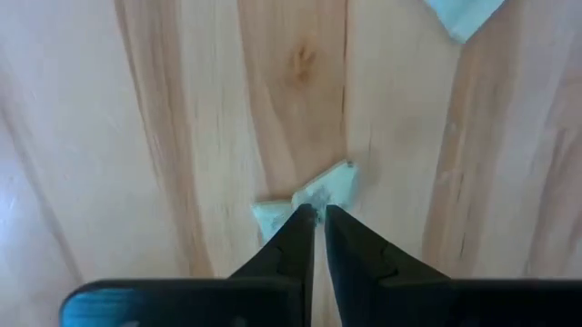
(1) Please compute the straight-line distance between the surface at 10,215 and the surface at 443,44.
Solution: 20.7 centimeters
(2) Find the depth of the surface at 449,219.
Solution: 15.3 centimeters
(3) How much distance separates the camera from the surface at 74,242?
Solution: 14.7 centimeters
